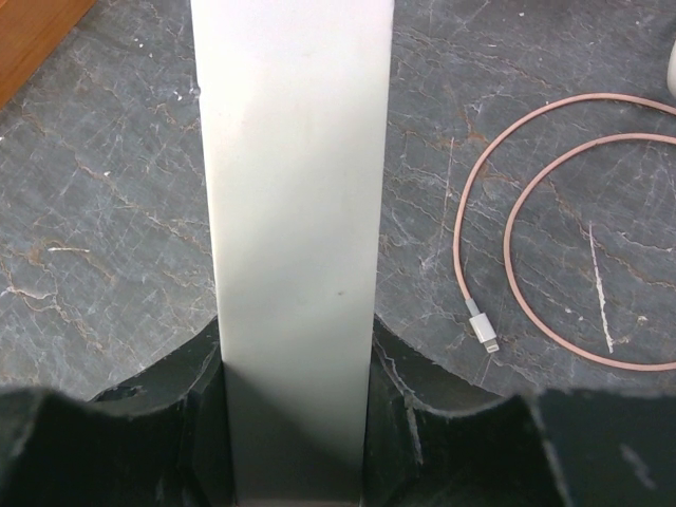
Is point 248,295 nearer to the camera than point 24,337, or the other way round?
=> Point 248,295.
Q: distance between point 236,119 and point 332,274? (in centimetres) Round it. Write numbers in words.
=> Three centimetres.
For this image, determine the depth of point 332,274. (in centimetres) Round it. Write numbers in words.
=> Nine centimetres.
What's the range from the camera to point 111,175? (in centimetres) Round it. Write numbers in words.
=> Thirty-one centimetres.
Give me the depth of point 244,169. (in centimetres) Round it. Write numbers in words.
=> Eight centimetres.
